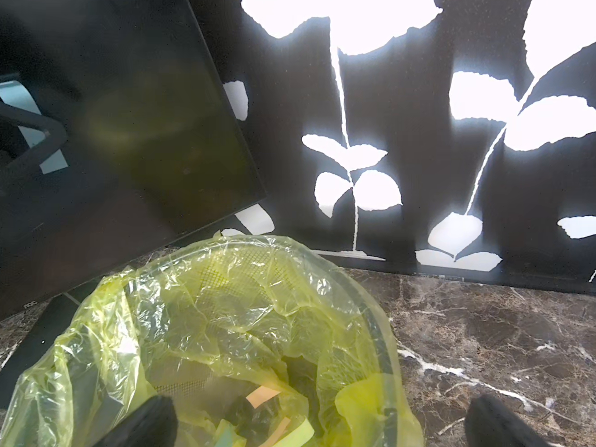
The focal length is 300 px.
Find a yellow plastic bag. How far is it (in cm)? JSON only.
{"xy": [241, 314], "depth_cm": 32.0}
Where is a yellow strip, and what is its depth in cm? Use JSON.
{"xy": [292, 442], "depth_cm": 35.8}
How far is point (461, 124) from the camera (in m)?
0.37
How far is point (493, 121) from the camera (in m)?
0.36
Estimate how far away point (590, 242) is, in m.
0.46
